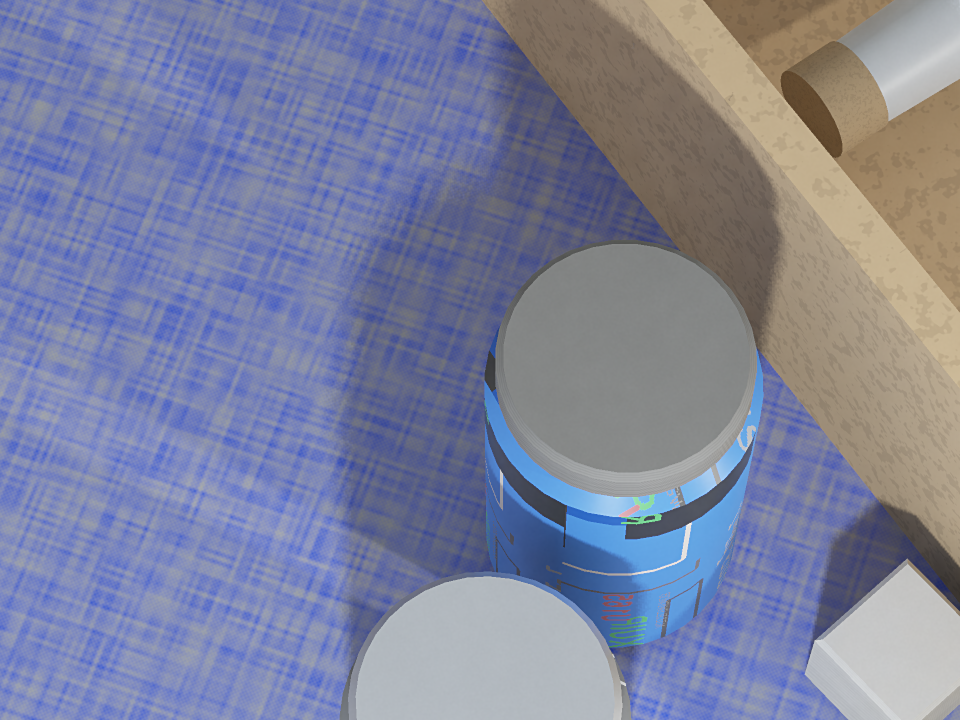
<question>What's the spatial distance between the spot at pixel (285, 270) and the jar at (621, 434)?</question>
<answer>approximately 7.9 inches</answer>
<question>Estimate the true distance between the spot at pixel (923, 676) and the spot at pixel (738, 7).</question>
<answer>approximately 9.2 inches</answer>
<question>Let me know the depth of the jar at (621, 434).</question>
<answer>approximately 32.8 inches</answer>
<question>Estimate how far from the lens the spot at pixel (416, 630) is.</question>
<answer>approximately 33.2 inches</answer>
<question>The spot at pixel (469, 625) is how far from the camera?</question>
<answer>approximately 33.2 inches</answer>
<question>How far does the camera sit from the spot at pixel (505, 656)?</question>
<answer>approximately 33.0 inches</answer>
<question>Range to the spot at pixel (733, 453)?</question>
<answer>approximately 33.5 inches</answer>
